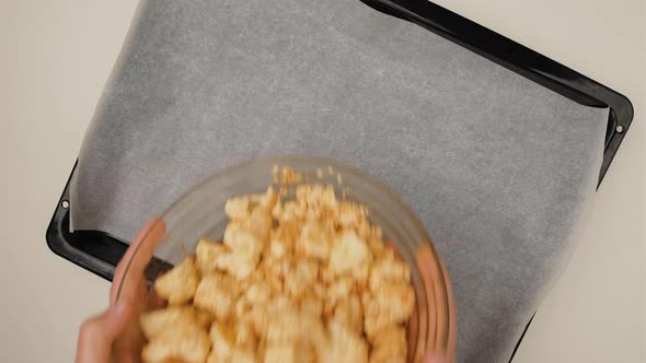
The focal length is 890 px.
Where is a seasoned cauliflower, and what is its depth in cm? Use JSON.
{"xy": [166, 319], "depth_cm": 63.8}
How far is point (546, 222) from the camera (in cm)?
73.7
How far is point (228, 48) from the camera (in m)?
0.78
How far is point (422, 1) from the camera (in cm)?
76.4
